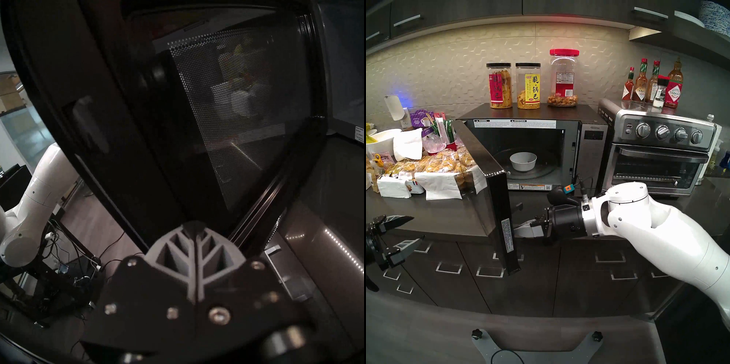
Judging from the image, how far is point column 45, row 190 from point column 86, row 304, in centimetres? Estimated: 121.5 cm.
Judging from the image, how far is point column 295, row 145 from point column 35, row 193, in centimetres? Estimated: 53.5 cm.
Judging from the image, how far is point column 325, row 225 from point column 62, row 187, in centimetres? Estimated: 49.6 cm.
